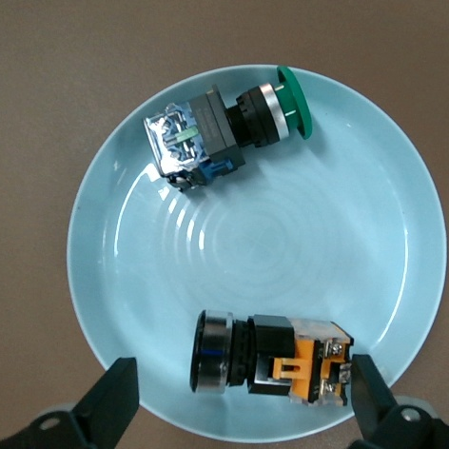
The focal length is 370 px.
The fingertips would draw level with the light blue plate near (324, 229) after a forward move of 36 mm.
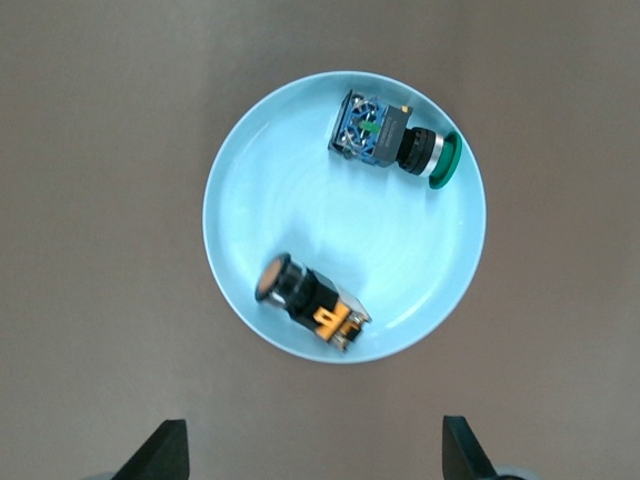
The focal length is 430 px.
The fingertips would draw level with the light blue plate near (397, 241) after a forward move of 142 mm.
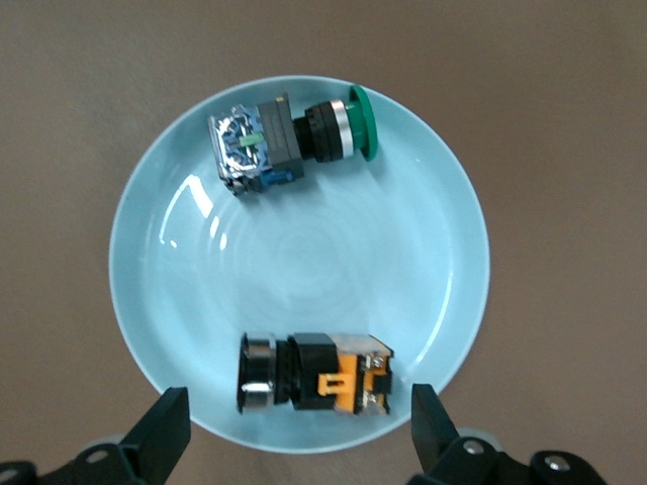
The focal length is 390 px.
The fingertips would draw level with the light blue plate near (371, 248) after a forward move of 51 mm.
